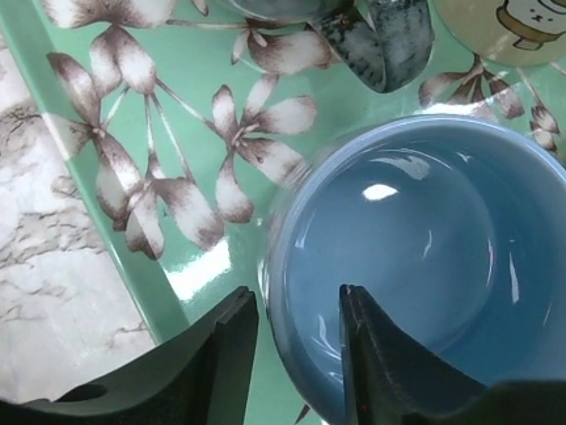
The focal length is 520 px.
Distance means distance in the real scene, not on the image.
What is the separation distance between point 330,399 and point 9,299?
0.152 metres

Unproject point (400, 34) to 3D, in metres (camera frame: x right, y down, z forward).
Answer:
(0.032, -0.048, 0.139)

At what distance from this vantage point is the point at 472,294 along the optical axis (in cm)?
18.5

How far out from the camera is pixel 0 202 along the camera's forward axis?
0.719 ft

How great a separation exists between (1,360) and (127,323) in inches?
2.13

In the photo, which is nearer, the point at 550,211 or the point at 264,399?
the point at 550,211

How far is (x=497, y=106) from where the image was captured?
0.700 feet

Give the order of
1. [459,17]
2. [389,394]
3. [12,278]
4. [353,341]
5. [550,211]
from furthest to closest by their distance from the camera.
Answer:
1. [12,278]
2. [459,17]
3. [550,211]
4. [353,341]
5. [389,394]

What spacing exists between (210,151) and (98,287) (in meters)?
0.074

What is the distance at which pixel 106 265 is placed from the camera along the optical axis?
0.219 m

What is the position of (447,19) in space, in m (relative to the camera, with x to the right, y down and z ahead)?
(0.068, -0.079, 0.208)

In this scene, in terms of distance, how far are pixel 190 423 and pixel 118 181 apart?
161 millimetres

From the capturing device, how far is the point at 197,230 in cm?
21.5

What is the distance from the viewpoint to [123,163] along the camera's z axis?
8.46 inches

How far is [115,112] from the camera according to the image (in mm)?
215

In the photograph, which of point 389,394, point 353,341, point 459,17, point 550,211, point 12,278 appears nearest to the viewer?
point 389,394

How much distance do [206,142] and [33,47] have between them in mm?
74

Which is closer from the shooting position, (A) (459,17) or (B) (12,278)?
(A) (459,17)

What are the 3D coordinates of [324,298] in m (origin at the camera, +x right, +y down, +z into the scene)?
(0.016, 0.033, 0.197)

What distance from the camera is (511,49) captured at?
0.637ft

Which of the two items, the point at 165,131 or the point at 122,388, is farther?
the point at 165,131

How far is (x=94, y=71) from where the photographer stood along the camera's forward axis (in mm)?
215

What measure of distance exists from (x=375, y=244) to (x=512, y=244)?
0.163 ft
